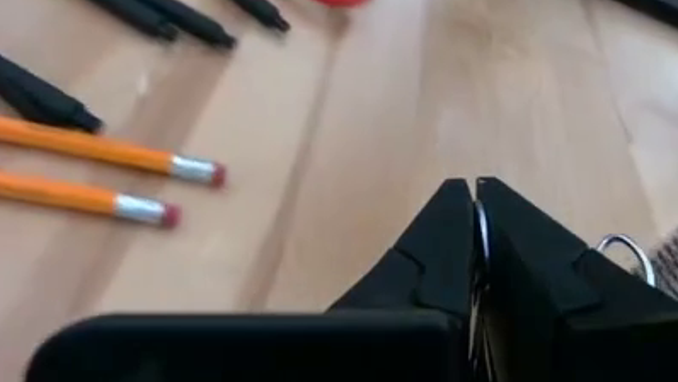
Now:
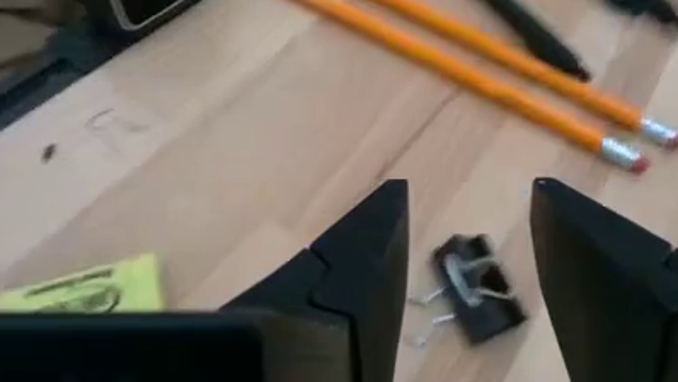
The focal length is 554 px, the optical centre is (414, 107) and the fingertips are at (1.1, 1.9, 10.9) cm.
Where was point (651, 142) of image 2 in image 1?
[192, 183]
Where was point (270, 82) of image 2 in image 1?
out of view
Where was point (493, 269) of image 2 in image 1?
out of view
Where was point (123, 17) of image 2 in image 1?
out of view
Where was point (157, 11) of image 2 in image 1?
out of view
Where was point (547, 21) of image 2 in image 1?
[41, 66]
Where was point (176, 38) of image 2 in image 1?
out of view
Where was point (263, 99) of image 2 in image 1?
out of view
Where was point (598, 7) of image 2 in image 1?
[124, 39]
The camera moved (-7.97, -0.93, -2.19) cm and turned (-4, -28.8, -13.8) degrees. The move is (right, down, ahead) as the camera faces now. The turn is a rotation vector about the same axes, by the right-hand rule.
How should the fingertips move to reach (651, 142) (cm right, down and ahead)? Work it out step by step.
Same point in image 1: (192, 183)
Lens distortion: small
With the camera's turn undone = (192, 183) rotated by (4, 28.8, 13.8) degrees = (473, 121)
Parallax in x = 473 - 651 = -178 px
Pixels from centre = 473 - 414 = 59 px
Depth = (focal length * move right - pixels from centre * move ahead) / parallax = (554 * (-7.97) - 59 * (-2.19)) / (-178) = (-4415.38 - (-129.21)) / (-178) = -4286.17 / (-178) = 24.1 cm
Right of the camera = (x - centre x) * depth / focal length = (651 - 414) * 24.1 / 554 = 10.3 cm
Down from the camera = (y - centre y) * depth / focal length = (142 - 107) * 24.1 / 554 = 1.5 cm
Offset = (right, down, depth) - fingertips = (10.3, 1.5, 24.1) - (1.1, 1.9, 10.9) = (9.2, -0.4, 13.2) cm
If I closed now, would that point be between the fingertips? no
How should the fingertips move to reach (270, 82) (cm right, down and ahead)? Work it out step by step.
Same point in image 1: out of view, so can't triangulate
Depth: about 21.9 cm
Right of the camera = (x - centre x) * depth / focal length = (270 - 414) * 21.9 / 554 = -5.7 cm
Down from the camera = (y - centre y) * depth / focal length = (82 - 107) * 21.9 / 554 = -1.0 cm
Offset = (right, down, depth) - fingertips = (-5.7, -1.0, 21.9) - (1.1, 1.9, 10.9) = (-6.8, -2.9, 11.0) cm
If I closed now, would that point be between the fingertips? no
